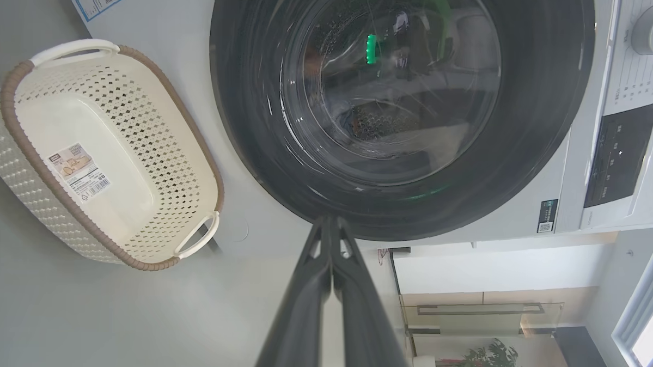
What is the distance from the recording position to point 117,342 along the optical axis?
393mm

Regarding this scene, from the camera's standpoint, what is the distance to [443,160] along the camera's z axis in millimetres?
390

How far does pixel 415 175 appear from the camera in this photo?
0.406 metres

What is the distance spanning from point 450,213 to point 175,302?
19.70 inches

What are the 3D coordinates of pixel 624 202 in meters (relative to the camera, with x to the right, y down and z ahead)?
(0.413, 0.026, 0.358)

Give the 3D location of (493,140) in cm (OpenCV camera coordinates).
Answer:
(21.9, -5.5, 34.9)

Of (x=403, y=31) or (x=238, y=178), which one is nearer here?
(x=403, y=31)

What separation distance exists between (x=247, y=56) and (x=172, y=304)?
0.450 m

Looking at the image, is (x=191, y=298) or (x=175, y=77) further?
(x=191, y=298)

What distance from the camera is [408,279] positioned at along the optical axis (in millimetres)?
3430

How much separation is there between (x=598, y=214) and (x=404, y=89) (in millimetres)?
326

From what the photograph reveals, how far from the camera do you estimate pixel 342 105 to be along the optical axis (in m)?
0.405

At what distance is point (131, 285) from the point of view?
0.427m

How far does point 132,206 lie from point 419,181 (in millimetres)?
460

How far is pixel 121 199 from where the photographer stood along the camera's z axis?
42.4cm

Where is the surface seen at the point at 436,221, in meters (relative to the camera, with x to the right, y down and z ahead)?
(0.158, 0.056, 0.388)

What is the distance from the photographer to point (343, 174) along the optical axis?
0.426m

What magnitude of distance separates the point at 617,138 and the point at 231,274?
73.3cm

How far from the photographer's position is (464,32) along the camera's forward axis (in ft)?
1.045

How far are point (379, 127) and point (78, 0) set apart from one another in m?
0.488
